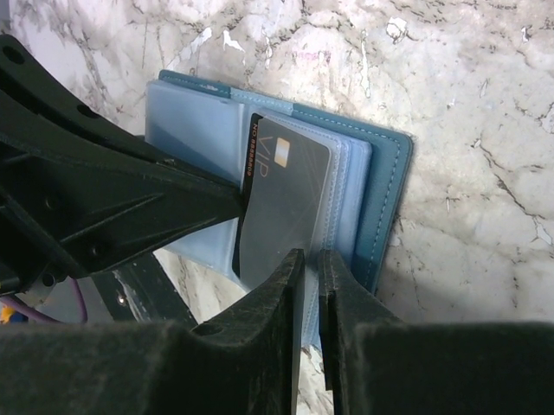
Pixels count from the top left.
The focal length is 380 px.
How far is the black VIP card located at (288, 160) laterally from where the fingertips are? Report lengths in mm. 10 millimeters left
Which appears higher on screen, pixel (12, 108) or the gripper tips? pixel (12, 108)
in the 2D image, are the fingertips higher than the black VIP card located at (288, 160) no
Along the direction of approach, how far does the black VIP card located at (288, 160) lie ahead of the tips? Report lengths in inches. 1.3 inches
